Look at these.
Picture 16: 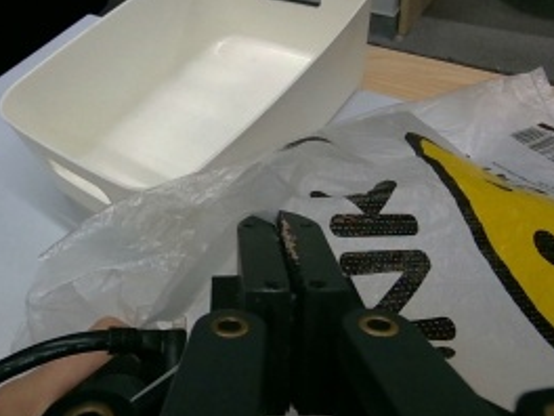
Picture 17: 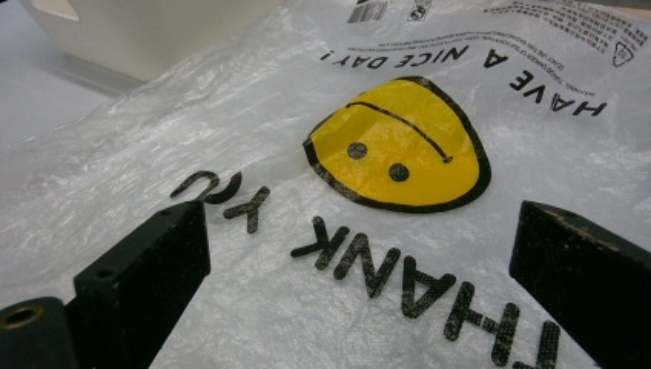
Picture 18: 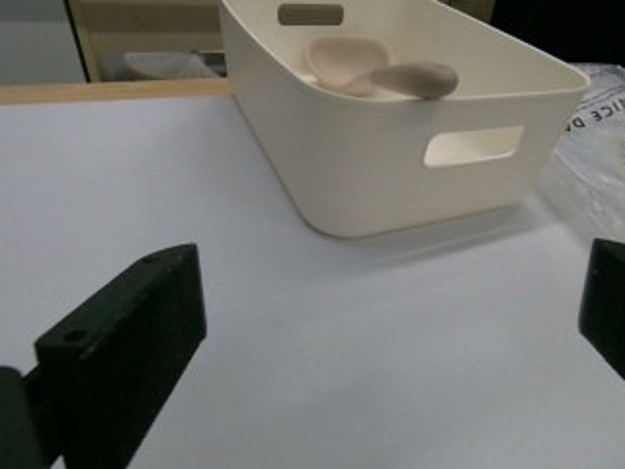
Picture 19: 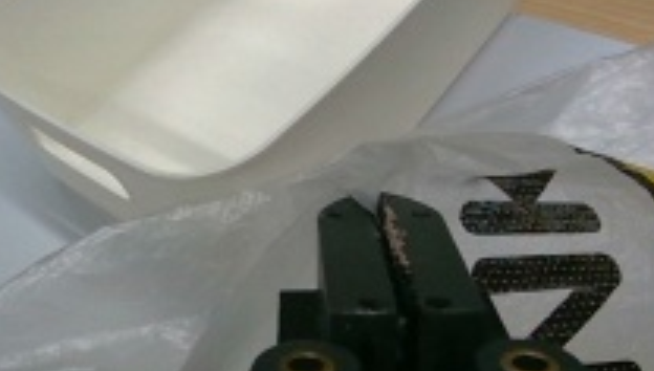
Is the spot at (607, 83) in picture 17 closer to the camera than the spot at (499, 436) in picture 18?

no

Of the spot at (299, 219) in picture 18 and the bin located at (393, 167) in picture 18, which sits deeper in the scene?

spot at (299, 219) in picture 18

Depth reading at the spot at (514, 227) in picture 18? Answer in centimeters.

28.3

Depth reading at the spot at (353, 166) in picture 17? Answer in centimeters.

20.0

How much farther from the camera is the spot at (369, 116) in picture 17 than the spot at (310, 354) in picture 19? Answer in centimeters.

13.8

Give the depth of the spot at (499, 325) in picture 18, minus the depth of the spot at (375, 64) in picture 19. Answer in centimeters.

-5.9

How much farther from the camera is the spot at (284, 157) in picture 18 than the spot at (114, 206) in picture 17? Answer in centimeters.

6.9

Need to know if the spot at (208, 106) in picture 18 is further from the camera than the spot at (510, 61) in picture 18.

yes

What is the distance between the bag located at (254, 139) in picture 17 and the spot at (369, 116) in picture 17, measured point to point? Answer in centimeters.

7.9

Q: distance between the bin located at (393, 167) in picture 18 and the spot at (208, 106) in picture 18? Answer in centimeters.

22.8

